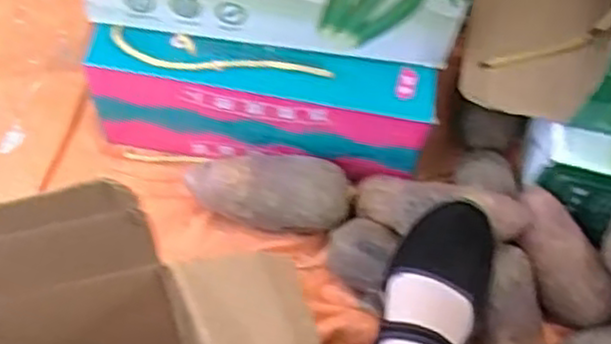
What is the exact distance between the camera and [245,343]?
334mm

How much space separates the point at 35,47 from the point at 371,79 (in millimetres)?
426

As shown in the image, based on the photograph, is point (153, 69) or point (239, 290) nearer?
point (239, 290)

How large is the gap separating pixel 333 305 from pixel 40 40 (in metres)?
0.48

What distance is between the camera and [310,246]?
743 millimetres

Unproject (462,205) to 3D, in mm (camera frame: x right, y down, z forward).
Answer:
(136, 29, 633)

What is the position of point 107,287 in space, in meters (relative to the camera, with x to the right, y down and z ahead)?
(-0.095, 0.055, 0.339)

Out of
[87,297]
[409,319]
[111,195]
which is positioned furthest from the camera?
[409,319]

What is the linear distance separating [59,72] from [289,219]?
35.2 centimetres

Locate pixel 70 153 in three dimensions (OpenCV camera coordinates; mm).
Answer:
(-258, -20, 779)

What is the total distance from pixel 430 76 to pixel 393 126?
62 millimetres

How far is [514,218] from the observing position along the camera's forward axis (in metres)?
0.67

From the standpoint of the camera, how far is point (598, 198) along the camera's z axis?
28.18 inches

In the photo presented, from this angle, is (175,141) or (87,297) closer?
(87,297)

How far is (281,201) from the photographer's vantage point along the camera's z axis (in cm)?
69.1

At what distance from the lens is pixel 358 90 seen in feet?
2.26

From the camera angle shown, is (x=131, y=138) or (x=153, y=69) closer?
(x=153, y=69)

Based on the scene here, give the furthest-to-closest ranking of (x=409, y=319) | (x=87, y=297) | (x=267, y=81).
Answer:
1. (x=267, y=81)
2. (x=409, y=319)
3. (x=87, y=297)

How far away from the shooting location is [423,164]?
0.80 m

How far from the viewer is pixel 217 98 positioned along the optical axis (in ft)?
2.27

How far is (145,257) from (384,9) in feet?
1.31

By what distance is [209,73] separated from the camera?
676mm

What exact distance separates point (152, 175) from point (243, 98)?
153 mm
